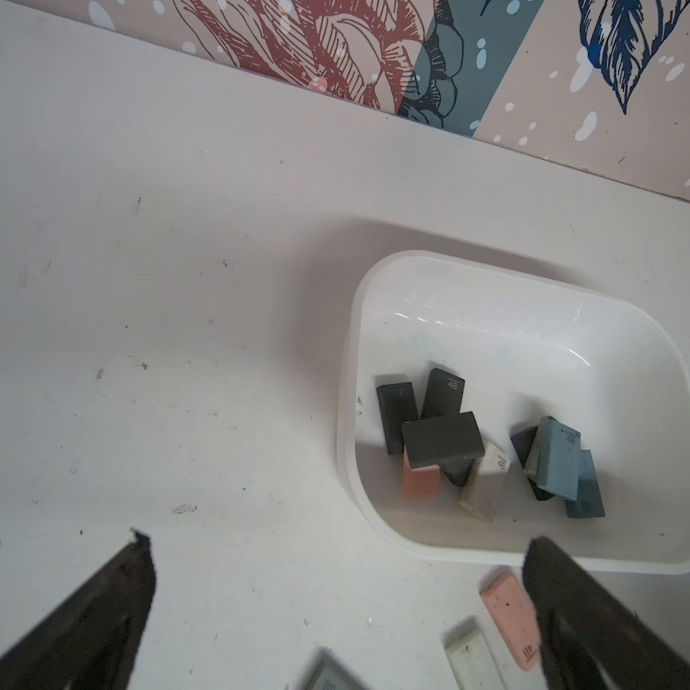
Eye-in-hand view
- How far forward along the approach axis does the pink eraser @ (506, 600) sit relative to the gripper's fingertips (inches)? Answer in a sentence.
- Ignoring sideways offset, the pink eraser @ (506, 600) is ahead of the fingertips along the approach axis by 3 inches.
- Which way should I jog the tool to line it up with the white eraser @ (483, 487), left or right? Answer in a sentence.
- In the photo, the white eraser @ (483, 487) is found to the right of the gripper.
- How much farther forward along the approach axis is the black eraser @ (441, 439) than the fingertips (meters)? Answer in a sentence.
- Moving straight along its axis, the tool tip reaches the level of the black eraser @ (441, 439) after 0.12 meters.
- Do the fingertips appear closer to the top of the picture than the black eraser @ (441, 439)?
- No.
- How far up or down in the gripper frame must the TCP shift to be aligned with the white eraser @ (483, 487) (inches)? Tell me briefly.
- Shift 4 inches down.
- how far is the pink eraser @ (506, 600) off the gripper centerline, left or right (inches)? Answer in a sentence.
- Lining my fingers up with the pink eraser @ (506, 600) takes a sideways move of 4 inches to the right.
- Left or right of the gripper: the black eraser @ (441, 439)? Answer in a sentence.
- To line up with the black eraser @ (441, 439), the gripper must shift right.
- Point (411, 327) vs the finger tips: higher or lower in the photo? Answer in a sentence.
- In the photo, point (411, 327) appears higher than the finger tips.
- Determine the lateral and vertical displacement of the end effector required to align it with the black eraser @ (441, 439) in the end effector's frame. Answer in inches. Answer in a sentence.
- The gripper should go 3 inches to the right and 3 inches down.
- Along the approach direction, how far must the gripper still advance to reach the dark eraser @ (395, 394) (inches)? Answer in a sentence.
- Depth-wise, along the approach, the dark eraser @ (395, 394) lies in front of the fingers by 6 inches.
